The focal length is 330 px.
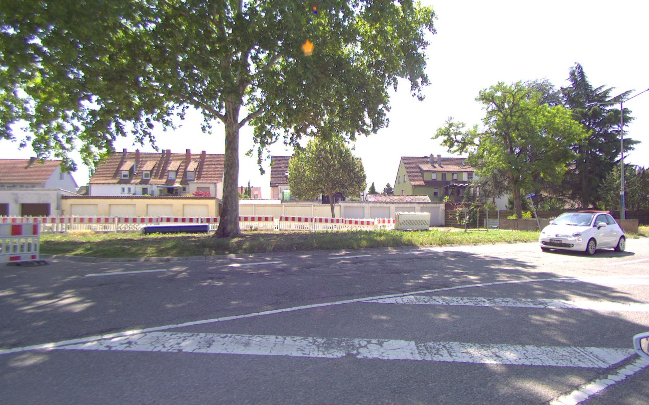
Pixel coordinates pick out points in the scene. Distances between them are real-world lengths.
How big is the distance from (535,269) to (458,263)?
179 cm

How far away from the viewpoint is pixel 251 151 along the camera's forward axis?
60.2 feet

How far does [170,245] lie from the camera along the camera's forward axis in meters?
10.5

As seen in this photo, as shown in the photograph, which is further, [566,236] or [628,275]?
[566,236]

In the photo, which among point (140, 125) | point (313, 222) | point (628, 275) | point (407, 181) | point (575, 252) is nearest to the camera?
point (628, 275)

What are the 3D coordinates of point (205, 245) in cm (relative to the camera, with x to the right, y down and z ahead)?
(-384, 124, 1047)

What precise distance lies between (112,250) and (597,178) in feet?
168

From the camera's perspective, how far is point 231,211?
14.4m

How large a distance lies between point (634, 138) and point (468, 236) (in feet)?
124

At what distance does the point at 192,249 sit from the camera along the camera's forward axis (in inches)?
402

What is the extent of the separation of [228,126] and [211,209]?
1934cm

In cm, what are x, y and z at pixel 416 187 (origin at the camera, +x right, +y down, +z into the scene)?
(1555, -285, 5772)

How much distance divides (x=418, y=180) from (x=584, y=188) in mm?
23771

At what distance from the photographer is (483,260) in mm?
9630

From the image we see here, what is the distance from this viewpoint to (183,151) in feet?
188

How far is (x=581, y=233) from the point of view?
39.5ft

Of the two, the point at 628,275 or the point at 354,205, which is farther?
the point at 354,205

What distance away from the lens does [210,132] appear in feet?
54.5

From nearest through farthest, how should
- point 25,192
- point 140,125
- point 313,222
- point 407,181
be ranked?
point 140,125 < point 313,222 < point 25,192 < point 407,181

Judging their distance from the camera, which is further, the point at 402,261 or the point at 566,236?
the point at 566,236

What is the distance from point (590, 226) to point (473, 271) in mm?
7432

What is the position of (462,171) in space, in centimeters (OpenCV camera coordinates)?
(2433, -574, 5973)

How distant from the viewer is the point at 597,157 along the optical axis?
41787 mm
